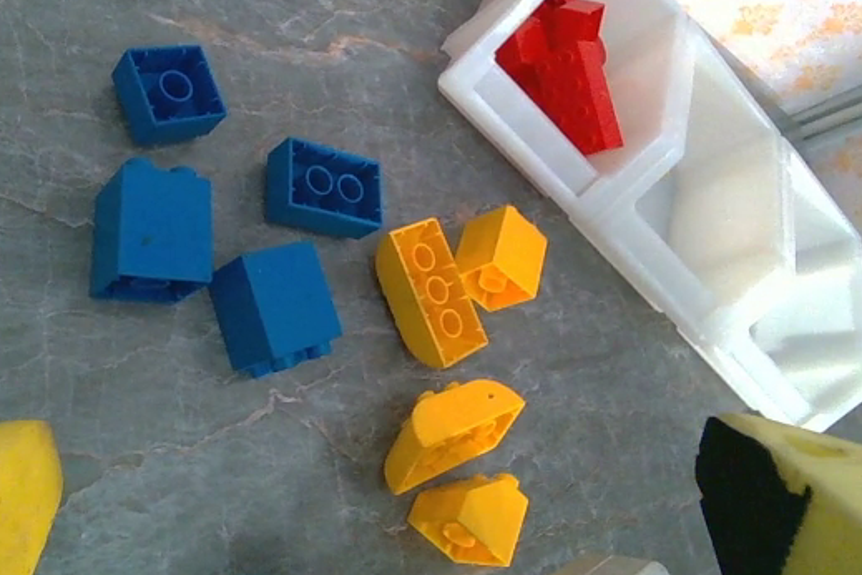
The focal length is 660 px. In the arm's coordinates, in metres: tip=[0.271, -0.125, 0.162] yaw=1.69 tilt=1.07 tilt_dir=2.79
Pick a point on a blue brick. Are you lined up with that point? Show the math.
Blue brick: pixel (153, 211)
Going straight down, the gripper lands at: (70, 490)
Gap right in the image ≈ 0.002 m
Gap up in the image ≈ 0.084 m
Image right, in the arm's axes = (cos(yaw), sin(yaw)) = (cos(1.69), sin(1.69)) = (-0.119, 0.993)
Image up, in the arm's axes = (-sin(yaw), cos(yaw)) = (-0.993, -0.119)
Move = gap right * image right + gap up * image up = 0.002 * (-0.119, 0.993) + 0.084 * (-0.993, -0.119) = (-0.084, -0.008) m
Goal = tip + move = (0.271, -0.125) + (-0.084, -0.008) = (0.187, -0.133) m
Length of the move = sqrt((-0.084)^2 + (-0.008)^2) = 0.084 m
Lined up (within 0.02 m)? 0.084 >= 0.02, so no
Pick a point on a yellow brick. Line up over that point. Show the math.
Yellow brick: pixel (500, 248)
Going straight down, the gripper lands at: (70, 490)
Gap right in the image ≈ 0.170 m
Gap up in the image ≈ 0.112 m
Image right, in the arm's axes = (cos(yaw), sin(yaw)) = (cos(1.69), sin(1.69)) = (-0.119, 0.993)
Image up, in the arm's axes = (-sin(yaw), cos(yaw)) = (-0.993, -0.119)
Move = gap right * image right + gap up * image up = 0.170 * (-0.119, 0.993) + 0.112 * (-0.993, -0.119) = (-0.131, 0.155) m
Goal = tip + move = (0.271, -0.125) + (-0.131, 0.155) = (0.140, 0.030) m
Length of the move = sqrt((-0.131)^2 + 0.155^2) = 0.203 m
Lined up before the move (within 0.02 m)? 0.203 >= 0.02, so no
